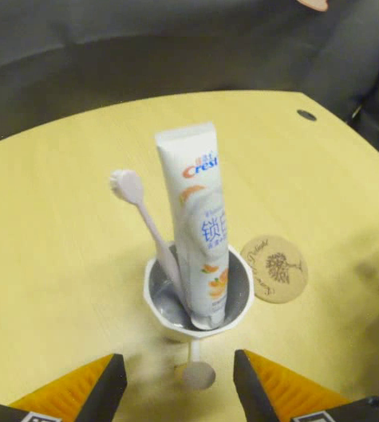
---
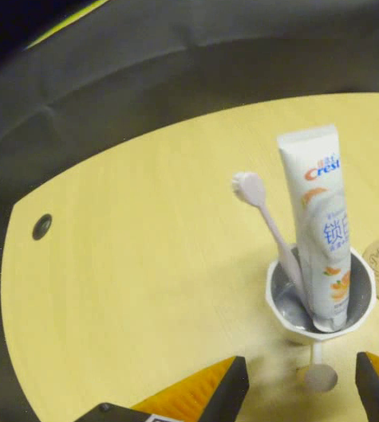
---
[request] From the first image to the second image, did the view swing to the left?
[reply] yes
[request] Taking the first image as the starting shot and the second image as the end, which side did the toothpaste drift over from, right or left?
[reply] left
